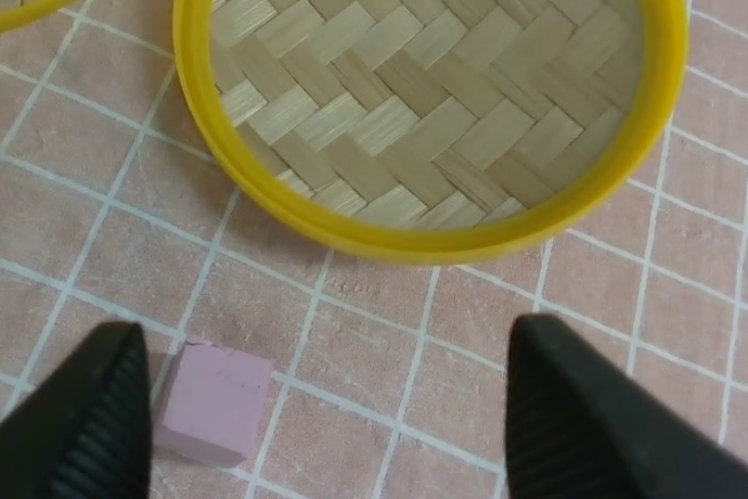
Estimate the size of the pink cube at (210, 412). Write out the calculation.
Actual size: about 4.3 cm
Endpoints: (197, 460), (229, 350)
Apparent size = sqrt((229 - 197)^2 + (460 - 350)^2) = 115 px
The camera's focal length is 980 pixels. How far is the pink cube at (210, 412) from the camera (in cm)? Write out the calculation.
Distance = focal length * actual size / apparent size = 980 * 4.3 / 115 = 36.6 cm
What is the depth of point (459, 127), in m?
0.447
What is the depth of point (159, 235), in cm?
41.5
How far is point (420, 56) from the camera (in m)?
0.461
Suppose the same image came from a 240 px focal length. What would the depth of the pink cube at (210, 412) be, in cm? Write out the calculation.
Distance = focal length * actual size / apparent size = 240 * 4.3 / 115 = 9.0 cm
